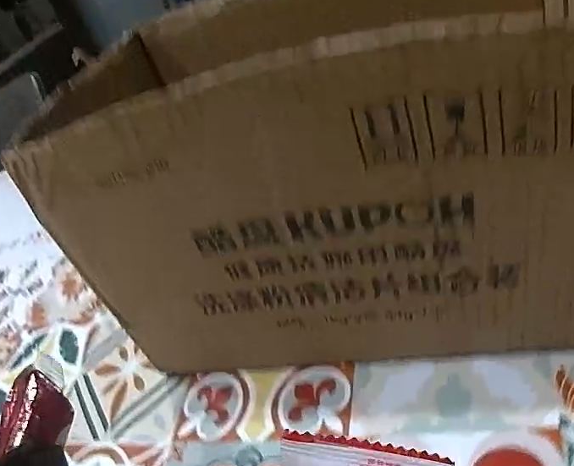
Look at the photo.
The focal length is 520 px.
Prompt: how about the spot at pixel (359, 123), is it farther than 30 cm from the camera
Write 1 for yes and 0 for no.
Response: 0

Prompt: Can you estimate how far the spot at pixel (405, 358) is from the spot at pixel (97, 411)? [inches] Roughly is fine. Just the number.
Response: 7

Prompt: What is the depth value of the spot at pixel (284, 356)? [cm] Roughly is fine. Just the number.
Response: 24

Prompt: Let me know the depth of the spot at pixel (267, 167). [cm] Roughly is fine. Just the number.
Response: 17

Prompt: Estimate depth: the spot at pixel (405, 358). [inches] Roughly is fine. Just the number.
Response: 9

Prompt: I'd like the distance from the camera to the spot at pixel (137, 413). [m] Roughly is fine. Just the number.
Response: 0.26

